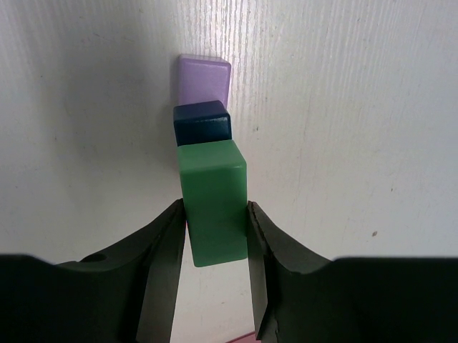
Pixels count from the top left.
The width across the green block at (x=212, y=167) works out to 1.2 in.
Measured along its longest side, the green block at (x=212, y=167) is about 2.5 in.
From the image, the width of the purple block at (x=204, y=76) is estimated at 1.2 in.
